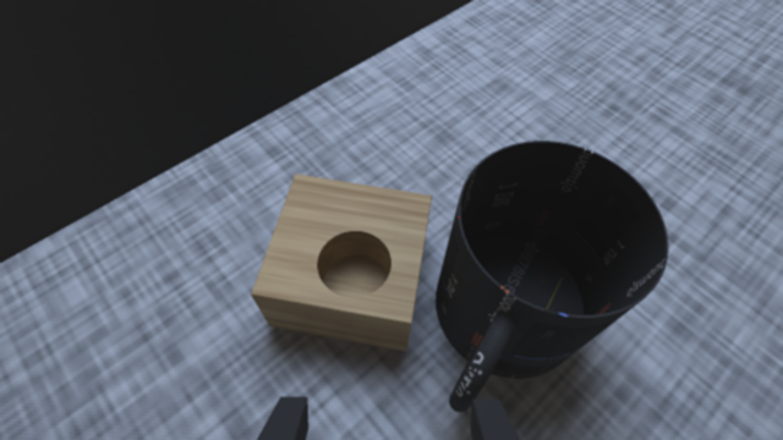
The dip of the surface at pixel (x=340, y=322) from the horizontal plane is 90°.
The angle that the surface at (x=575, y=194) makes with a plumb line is 0°.
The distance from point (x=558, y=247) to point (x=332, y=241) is 148 millimeters.
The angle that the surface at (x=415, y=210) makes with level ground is 0°.
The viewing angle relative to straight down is 32°.
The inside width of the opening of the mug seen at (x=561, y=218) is 93 millimeters.
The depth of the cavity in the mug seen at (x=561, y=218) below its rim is 97 millimeters.
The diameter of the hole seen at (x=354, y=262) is 42 millimeters.
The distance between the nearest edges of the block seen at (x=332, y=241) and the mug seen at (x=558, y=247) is 12 millimeters.
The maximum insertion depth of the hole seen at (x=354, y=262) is 31 millimeters.
